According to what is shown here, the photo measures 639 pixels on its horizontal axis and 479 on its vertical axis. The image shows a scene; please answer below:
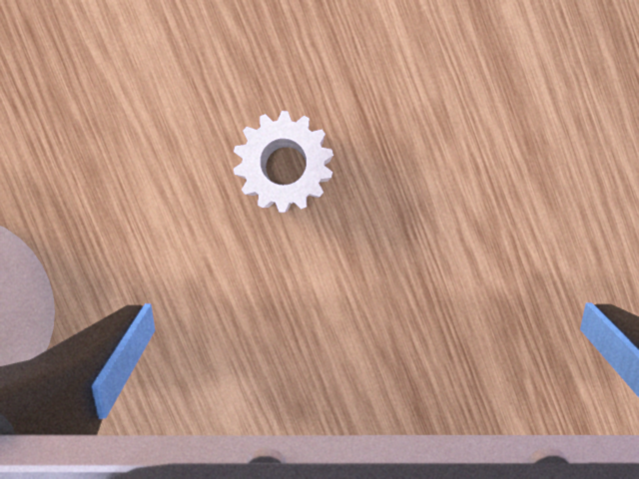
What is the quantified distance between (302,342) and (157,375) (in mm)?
46

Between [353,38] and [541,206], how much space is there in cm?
7.8

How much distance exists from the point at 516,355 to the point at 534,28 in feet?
0.33

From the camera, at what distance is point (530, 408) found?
0.538 feet

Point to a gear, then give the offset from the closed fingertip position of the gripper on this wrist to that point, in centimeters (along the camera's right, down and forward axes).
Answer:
[273, 142], offset (-2.4, -4.4, 2.2)

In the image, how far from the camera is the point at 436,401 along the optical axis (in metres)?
0.16

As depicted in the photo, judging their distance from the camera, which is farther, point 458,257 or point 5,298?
point 458,257

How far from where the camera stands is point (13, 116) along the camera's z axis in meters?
0.15

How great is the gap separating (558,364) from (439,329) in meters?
0.04

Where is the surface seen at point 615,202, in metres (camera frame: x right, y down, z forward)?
(0.093, -0.012, 0.160)

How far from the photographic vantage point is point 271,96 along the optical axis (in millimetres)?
156

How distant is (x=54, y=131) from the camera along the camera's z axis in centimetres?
15.5

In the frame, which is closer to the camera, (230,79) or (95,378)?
(95,378)

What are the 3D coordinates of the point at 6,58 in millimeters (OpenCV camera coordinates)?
(-93, -54, 153)

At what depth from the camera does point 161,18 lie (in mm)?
154

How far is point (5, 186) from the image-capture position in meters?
0.16

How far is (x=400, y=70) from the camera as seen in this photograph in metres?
0.16

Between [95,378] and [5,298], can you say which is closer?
[95,378]
